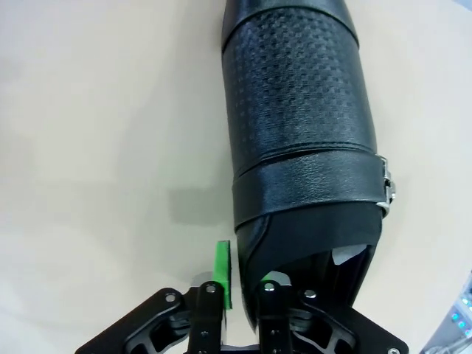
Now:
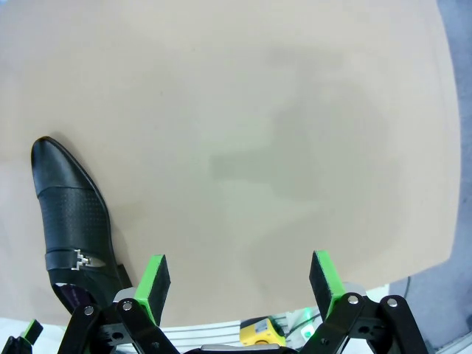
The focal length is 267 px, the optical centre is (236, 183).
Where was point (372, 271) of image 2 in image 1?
out of view
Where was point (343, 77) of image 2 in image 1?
[393, 276]
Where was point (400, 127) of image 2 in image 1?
[413, 308]
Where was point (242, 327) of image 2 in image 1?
out of view
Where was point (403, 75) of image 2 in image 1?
[440, 269]
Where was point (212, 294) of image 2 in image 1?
out of view
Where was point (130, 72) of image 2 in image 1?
[160, 239]
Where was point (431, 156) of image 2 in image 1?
[423, 321]
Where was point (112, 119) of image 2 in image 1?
[127, 279]
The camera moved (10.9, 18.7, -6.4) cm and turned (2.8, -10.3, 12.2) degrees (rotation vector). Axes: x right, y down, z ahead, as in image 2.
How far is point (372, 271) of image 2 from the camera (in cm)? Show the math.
Same point in image 1: out of view, so can't triangulate
Depth ≈ 34.5 cm
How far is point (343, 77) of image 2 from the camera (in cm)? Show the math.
Same point in image 1: (393, 276)
Lens distortion: too large to triangulate
Depth ≈ 26.5 cm
